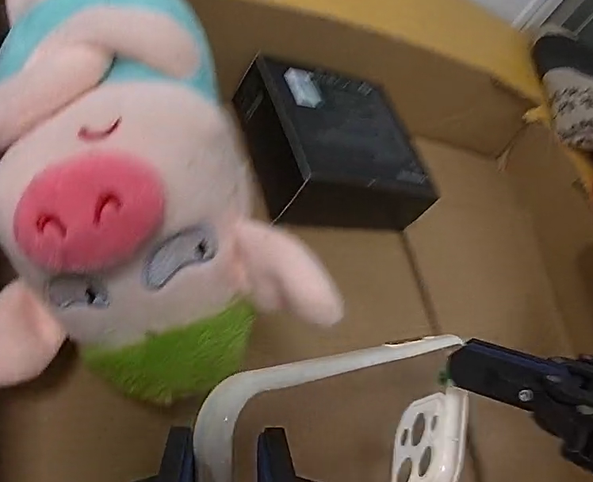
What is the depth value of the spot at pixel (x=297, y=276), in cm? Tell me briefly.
In camera coordinates, the spot at pixel (x=297, y=276) has a depth of 15.3 centimeters.
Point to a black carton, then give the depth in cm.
(x=335, y=145), 27.0 centimeters
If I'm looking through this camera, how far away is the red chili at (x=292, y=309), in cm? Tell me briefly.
I can't answer that: there isn't a red chili in the photo.
